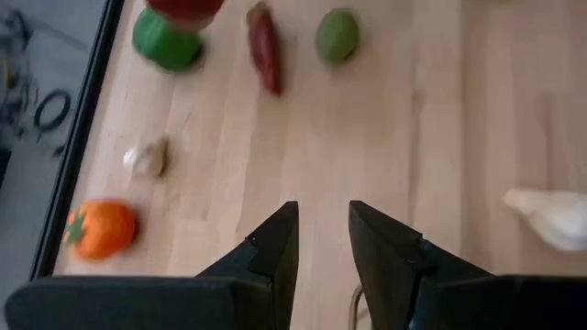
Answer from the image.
the point at column 220, row 36 camera distance (inches):
17
the point at column 269, row 226 distance from lens (inches):
3
d_depth(the point at column 127, row 63, the point at column 248, row 177) (inches):
5
spatial distance the point at column 248, row 177 to the point at column 350, row 314 (inches):
8
the point at column 254, row 171 depth from viewpoint (inches):
14
the point at column 421, row 178 observed depth (inches):
12
